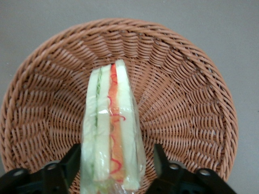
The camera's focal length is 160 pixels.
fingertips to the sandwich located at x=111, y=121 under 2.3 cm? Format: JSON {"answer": false}
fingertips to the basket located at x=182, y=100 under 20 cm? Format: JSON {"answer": true}
